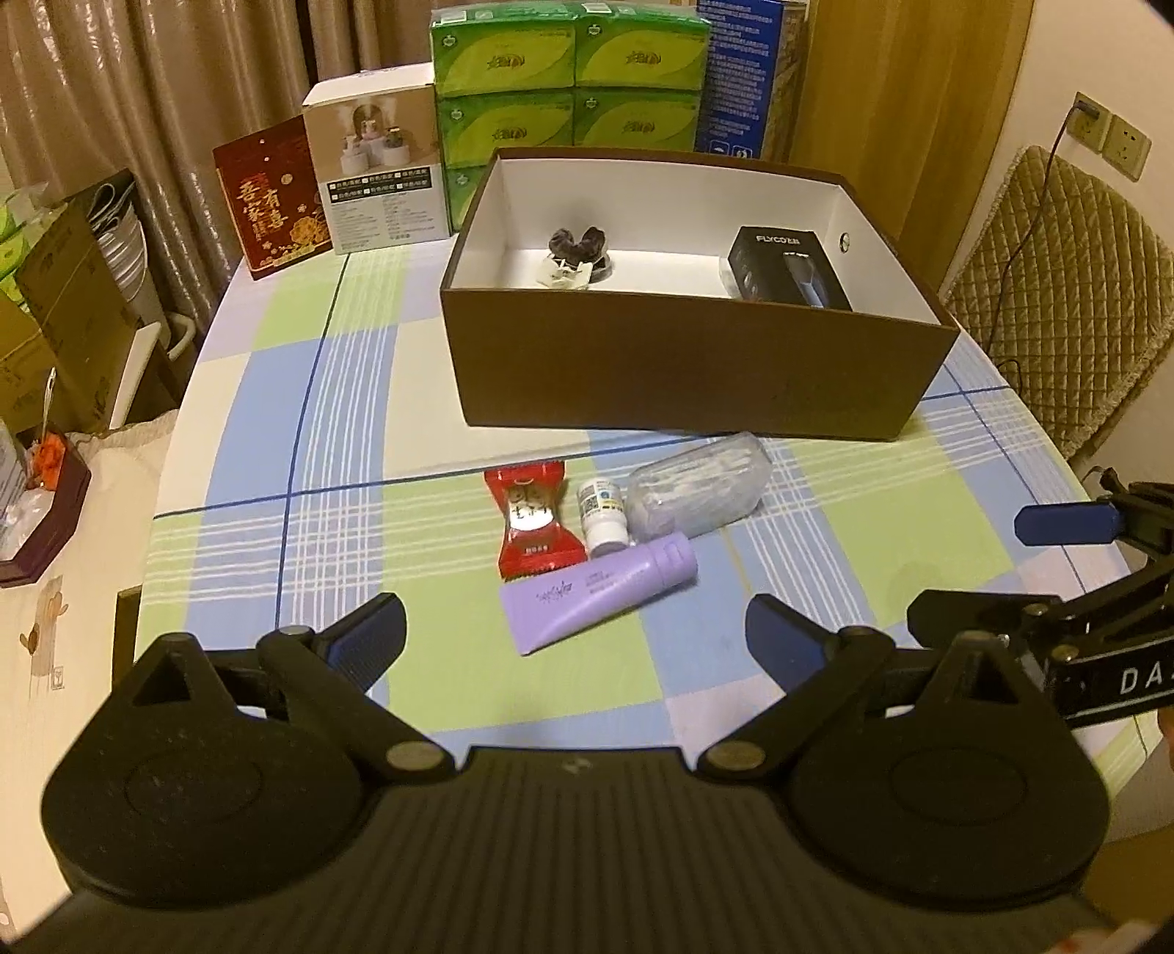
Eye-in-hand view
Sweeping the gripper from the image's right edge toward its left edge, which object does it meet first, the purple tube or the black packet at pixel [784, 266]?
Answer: the black packet
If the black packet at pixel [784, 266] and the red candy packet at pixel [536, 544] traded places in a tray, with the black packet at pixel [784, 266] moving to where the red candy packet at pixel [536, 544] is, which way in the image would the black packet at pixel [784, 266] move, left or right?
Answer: left
